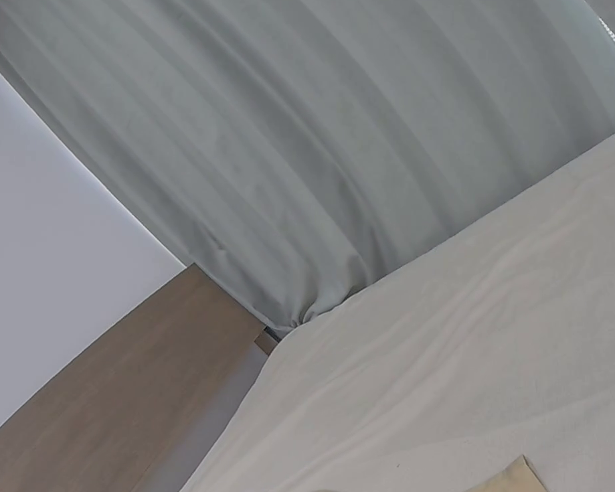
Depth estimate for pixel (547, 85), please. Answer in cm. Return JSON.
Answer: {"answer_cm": 71.8}
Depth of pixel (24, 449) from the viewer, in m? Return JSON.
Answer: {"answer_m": 0.647}
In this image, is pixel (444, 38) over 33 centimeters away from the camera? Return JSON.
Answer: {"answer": true}
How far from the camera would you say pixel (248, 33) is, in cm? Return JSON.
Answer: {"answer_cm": 92.9}
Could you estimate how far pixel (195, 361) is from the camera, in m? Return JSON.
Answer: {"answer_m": 1.112}
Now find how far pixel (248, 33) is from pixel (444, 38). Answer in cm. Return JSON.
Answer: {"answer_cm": 51.8}
